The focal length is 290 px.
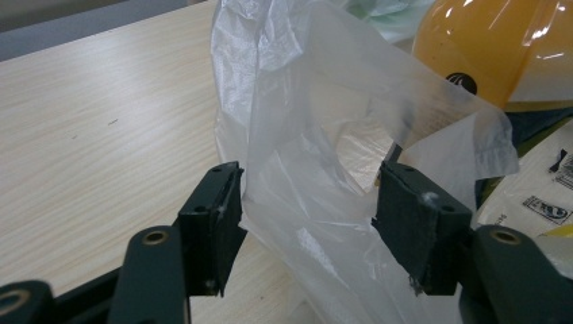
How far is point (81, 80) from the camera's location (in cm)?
31.2

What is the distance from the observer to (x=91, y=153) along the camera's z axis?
9.40 inches

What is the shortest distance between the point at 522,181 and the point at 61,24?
1.65m

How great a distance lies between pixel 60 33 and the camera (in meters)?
1.22

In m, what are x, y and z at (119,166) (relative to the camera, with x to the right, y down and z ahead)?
(-0.130, 0.003, 0.227)

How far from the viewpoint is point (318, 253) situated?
15.1 cm

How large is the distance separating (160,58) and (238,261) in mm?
267

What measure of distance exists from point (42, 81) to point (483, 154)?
403 millimetres

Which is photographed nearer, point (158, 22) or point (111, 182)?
point (111, 182)

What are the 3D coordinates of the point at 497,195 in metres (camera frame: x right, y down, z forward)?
(0.142, 0.022, 0.195)

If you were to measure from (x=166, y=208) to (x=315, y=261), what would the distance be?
11.1 centimetres

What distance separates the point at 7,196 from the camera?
21.2 cm

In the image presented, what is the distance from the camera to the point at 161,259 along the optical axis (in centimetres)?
6.0

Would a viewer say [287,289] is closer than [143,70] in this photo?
Yes

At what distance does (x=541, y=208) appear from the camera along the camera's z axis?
0.614 ft

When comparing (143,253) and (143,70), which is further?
(143,70)

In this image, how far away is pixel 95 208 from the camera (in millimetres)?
202
